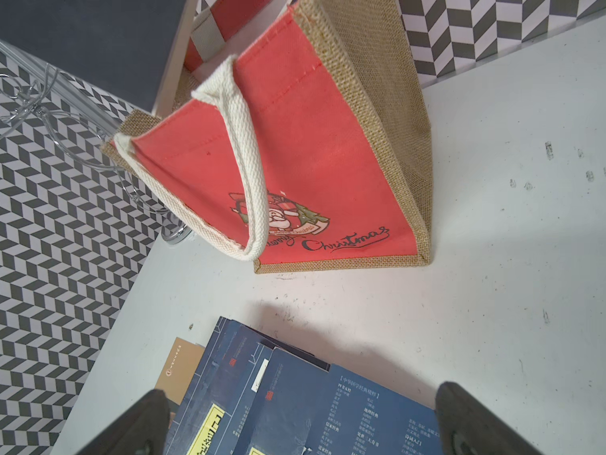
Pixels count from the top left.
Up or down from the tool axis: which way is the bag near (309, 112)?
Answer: For pointing at the bag near (309, 112), the required vertical shift in the tool frame is up.
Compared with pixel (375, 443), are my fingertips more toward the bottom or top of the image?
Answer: The fingertips are nearer the top of the image than pixel (375, 443).
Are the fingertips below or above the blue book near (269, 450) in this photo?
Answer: The fingertips appear above the blue book near (269, 450) in the photo.
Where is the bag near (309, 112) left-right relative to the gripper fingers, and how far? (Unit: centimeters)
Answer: The side-to-side move that centers the gripper on the bag near (309, 112) is 1.9 cm right.
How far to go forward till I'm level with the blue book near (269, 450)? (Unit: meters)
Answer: The axial distance from the jaws to the blue book near (269, 450) is 0.068 m.
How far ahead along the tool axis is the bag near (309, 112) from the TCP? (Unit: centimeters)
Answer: Along the tool axis, the bag near (309, 112) sits beyond the tool tip by 12.2 cm.
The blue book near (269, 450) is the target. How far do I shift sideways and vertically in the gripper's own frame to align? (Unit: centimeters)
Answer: In the end effector's frame, pointing the fingers straight at the blue book near (269, 450) calls for a shift of 0.7 cm left and 15.7 cm down.
